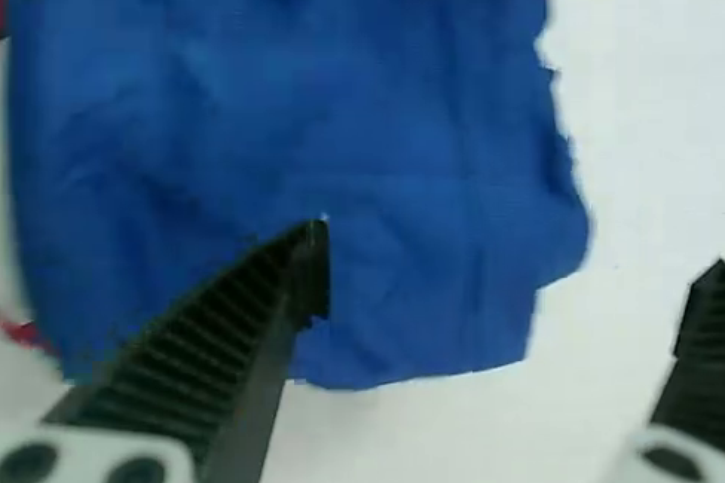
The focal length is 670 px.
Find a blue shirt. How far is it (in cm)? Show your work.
Pixel: (278, 133)
Edge pixels: (8, 180), (563, 134)
Span in the image = √((563 - 8)² + (180 - 134)²) = 557 px
Physical span ≈ 19.3 cm
Distance = focal length × physical span / span in the image = 670 × 19.3 / 557 = 23.2 cm
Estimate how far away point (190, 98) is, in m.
0.23
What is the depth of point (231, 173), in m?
0.23
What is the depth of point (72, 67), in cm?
22.5
